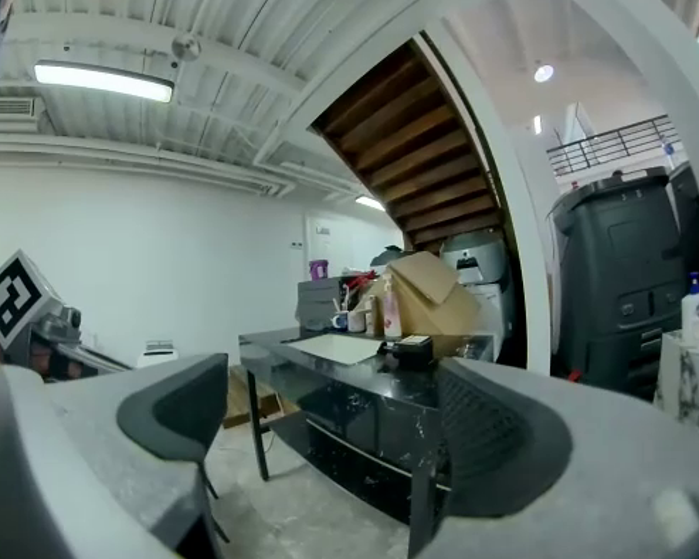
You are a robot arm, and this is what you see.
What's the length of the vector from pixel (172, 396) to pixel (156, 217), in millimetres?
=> Best guess: 2924 millimetres.
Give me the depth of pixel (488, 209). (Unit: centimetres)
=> About 214.2 centimetres.
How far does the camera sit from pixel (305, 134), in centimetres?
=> Roughly 185.6 centimetres from the viewpoint.
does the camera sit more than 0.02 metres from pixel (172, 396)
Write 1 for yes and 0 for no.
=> 1
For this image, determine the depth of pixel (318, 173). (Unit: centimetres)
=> Maybe 256.6 centimetres.
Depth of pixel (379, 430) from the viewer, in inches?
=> 15.6 inches or so.
